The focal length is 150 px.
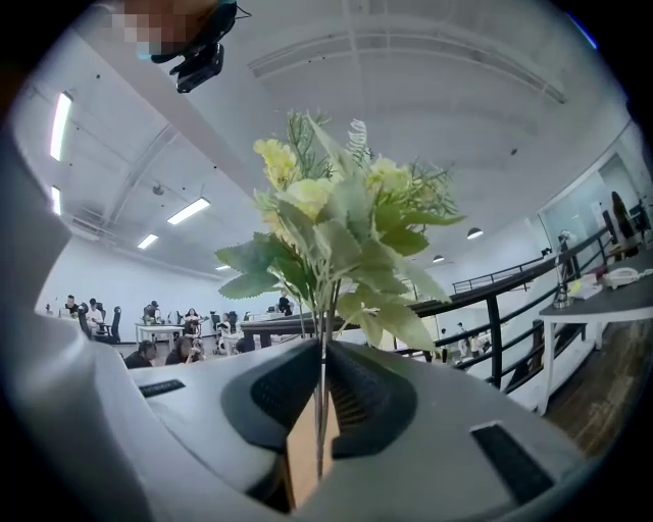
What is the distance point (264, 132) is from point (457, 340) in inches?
89.52

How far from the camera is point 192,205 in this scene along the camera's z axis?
1.899m

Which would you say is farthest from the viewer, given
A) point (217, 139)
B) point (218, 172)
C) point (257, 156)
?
point (218, 172)

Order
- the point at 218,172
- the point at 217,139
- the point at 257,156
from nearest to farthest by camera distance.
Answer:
the point at 217,139 < the point at 257,156 < the point at 218,172

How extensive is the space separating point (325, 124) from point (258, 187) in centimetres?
156.0

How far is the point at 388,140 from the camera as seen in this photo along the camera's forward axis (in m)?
2.188

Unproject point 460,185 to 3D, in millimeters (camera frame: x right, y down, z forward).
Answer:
(3607, -2009, 3110)

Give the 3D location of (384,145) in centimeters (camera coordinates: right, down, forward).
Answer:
(103.9, -205.1, 228.8)

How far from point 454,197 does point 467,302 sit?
463.1 centimetres

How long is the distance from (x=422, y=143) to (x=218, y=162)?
129.16 inches

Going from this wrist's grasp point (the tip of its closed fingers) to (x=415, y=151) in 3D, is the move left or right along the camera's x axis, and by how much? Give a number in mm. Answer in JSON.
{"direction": "right", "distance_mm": 1762}

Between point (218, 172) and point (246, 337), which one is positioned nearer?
point (246, 337)

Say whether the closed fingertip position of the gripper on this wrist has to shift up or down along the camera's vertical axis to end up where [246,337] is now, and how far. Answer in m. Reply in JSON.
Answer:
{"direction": "down", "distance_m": 0.457}

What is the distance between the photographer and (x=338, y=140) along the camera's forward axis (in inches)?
83.69

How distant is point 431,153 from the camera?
2.426 m

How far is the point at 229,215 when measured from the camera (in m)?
3.479

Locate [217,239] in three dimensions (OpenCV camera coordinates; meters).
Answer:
(-3.496, -0.676, 4.384)

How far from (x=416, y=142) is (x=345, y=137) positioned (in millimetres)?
1388

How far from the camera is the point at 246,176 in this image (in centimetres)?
111.3

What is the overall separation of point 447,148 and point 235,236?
5982mm

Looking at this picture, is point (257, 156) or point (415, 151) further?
point (415, 151)

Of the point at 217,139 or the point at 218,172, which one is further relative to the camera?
the point at 218,172

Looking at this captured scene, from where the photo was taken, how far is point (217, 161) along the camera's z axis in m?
0.895

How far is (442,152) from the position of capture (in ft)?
7.776

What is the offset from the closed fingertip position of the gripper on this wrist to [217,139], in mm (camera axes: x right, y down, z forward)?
(-705, -851, 629)

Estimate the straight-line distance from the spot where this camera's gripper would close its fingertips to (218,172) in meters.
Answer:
3.325

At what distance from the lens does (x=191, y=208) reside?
1948 millimetres
